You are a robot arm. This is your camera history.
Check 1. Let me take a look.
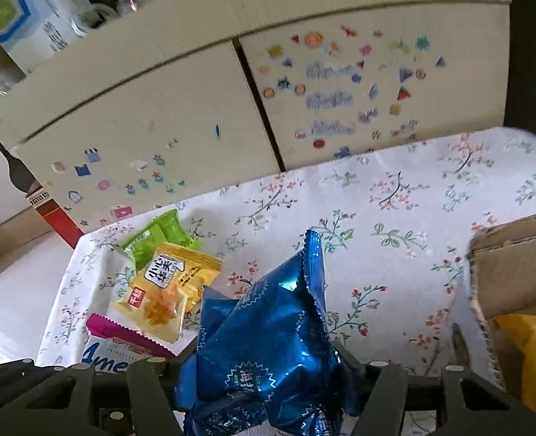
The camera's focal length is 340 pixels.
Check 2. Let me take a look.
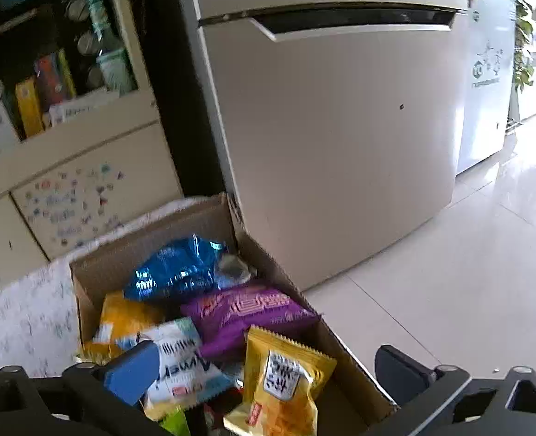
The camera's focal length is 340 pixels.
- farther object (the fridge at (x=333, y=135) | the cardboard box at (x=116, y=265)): the fridge
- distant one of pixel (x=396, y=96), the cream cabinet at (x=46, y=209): pixel (x=396, y=96)
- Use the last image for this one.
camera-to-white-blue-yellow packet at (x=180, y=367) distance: 9 in
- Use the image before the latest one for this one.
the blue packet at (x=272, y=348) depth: 4 in
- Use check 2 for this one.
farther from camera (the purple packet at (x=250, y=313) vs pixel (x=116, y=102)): pixel (x=116, y=102)
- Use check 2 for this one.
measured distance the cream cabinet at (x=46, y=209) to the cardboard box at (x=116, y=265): 9 in
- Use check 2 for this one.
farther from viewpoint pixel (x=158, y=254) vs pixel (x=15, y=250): pixel (x=15, y=250)
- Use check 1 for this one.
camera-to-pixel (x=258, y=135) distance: 13 in
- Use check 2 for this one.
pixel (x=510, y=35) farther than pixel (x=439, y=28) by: 11 in
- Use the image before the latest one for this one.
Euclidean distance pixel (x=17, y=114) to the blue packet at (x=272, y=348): 14 in
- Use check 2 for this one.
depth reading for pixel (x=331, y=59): 19 in
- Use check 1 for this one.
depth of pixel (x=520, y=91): 13 in
